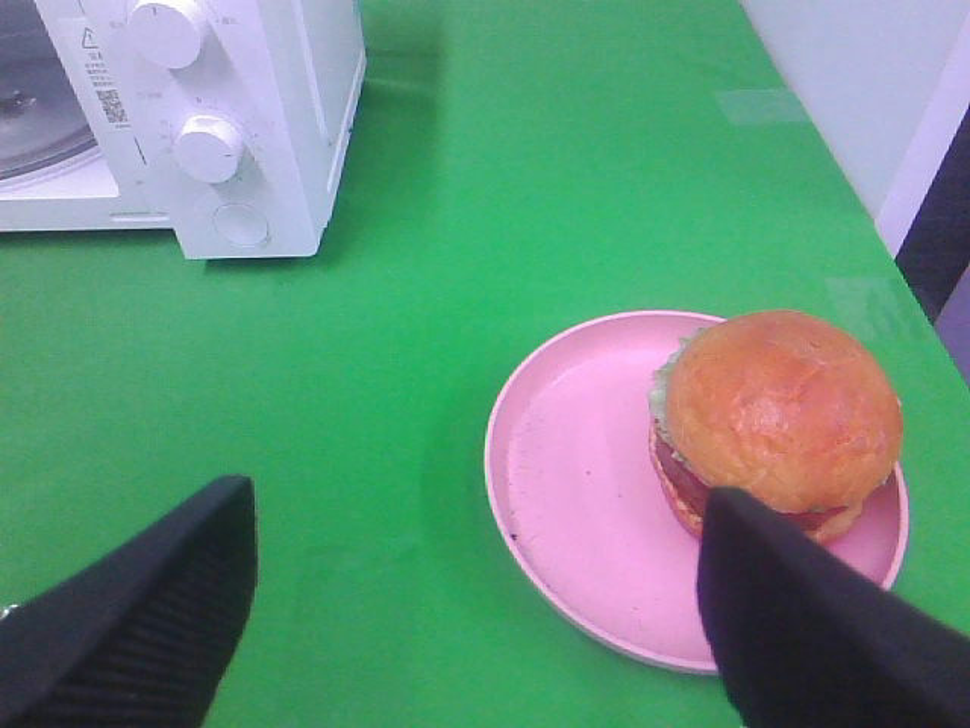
Along the gripper's pointing direction, would the burger lie beyond a 0.08 meters advance? Return a boolean. true
Operator question: is the burger to the gripper's left in this view? Return a boolean. false
how far the pink plate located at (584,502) from gripper fingers about 0.280 meters
